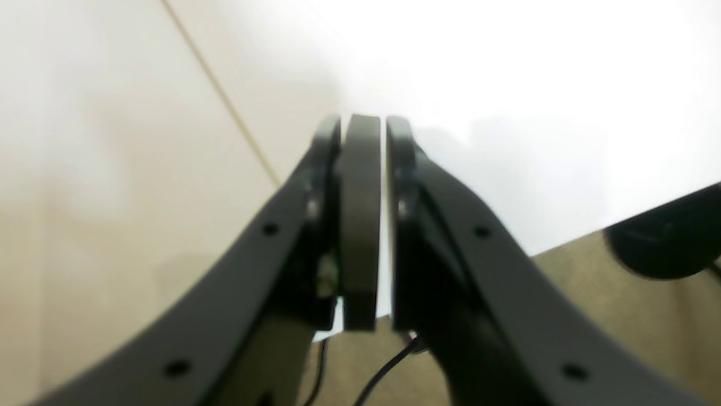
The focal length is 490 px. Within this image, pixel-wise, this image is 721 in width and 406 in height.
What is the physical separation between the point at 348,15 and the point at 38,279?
0.507 ft

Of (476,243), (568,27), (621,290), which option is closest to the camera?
(476,243)

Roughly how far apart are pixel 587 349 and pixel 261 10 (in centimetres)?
12.7

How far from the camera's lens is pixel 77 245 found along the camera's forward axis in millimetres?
183

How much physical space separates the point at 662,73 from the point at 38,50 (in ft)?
0.631

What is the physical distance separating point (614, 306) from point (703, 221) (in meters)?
0.220

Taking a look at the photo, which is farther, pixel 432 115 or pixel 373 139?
pixel 432 115

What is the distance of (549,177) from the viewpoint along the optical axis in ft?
0.502

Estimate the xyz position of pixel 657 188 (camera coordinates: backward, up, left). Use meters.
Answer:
(-0.151, 0.005, -0.093)

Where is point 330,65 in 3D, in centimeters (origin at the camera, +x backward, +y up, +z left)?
(-14.9, 4.2, 0.9)

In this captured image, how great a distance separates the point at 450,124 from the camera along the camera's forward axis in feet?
0.494

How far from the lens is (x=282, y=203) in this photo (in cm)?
8.9

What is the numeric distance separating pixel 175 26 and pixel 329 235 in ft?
0.314

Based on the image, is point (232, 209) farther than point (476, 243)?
Yes

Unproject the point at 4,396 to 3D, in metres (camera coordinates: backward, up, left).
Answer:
(-0.217, -0.084, 0.155)

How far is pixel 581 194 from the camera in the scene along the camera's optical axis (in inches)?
6.06

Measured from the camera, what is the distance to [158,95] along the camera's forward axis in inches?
6.24

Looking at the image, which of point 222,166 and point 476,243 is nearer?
point 476,243

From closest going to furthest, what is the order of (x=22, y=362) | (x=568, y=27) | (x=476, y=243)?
(x=476, y=243), (x=568, y=27), (x=22, y=362)

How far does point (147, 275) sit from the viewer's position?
0.605ft

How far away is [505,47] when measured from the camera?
0.141 meters

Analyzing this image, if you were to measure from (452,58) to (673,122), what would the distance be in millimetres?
69

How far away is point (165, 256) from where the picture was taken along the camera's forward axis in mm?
180
